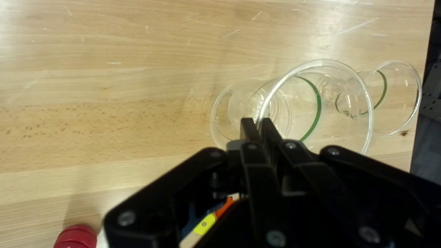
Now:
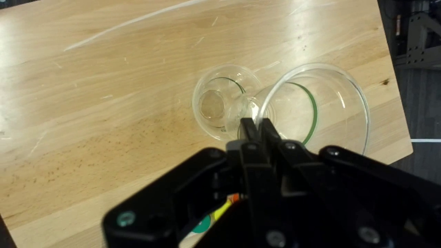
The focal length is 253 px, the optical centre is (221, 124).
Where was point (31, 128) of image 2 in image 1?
[19, 73]
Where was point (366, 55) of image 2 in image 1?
[395, 101]
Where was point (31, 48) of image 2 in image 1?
out of view
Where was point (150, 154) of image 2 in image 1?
[144, 139]
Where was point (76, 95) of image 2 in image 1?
[80, 51]
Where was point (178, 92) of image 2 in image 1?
[193, 81]
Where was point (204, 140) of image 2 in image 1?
[205, 140]
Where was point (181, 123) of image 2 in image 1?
[186, 115]
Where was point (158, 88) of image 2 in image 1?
[173, 70]
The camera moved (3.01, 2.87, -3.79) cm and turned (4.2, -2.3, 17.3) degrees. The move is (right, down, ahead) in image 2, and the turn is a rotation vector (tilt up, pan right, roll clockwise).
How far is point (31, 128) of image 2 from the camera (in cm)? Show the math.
Match in image 1: (19, 73)
Lens distortion: small
Without the rotation = (19, 73) rotated by (-4.2, 2.3, -17.3) degrees = (33, 151)
Shift in y = 151 − 128 = 23 px
Pixels from centre = 151 − 124 = 27 px
Depth = (focal length × move down − pixels from centre × move ahead) ÷ shift = (253 × 2.87 − 27 × (-3.79)) ÷ 23 = (726.11 − (-102.33)) ÷ 23 = 828.44 ÷ 23 = 36.0 cm
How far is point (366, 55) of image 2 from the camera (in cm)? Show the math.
Match in image 1: (395, 101)
Lens distortion: small
Without the rotation = (395, 101) rotated by (-4.2, 2.3, -17.3) degrees = (396, 66)
Shift in x = 396 − 366 = 30 px
Pixels from centre = 396 − 221 = 175 px
Depth = (focal length × move right − pixels from centre × move ahead) ÷ shift = (253 × 3.01 − 175 × (-3.79)) ÷ 30 = (761.53 − (-663.25)) ÷ 30 = 1424.78 ÷ 30 = 47.5 cm
